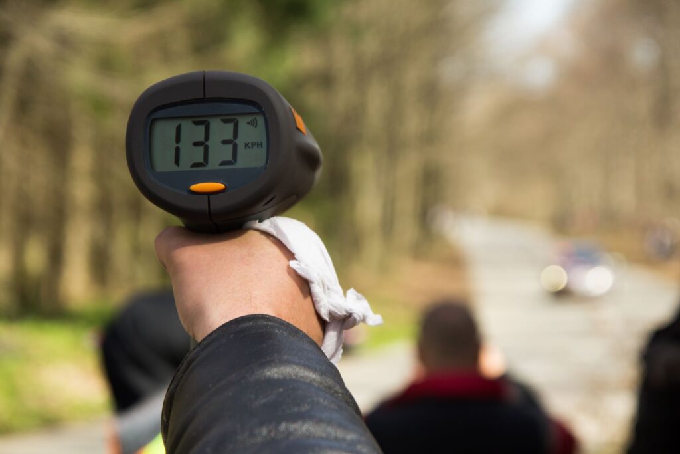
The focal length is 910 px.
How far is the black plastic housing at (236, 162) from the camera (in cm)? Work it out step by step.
Opposite edges: (125, 152), (321, 152)
Physical size ≈ 25.6 cm
Size in pixels = 321 - 125 = 196 px
Distance from the camera = focal length * physical size / size in pixels = 910 * 25.6 / 196 = 118.9 cm
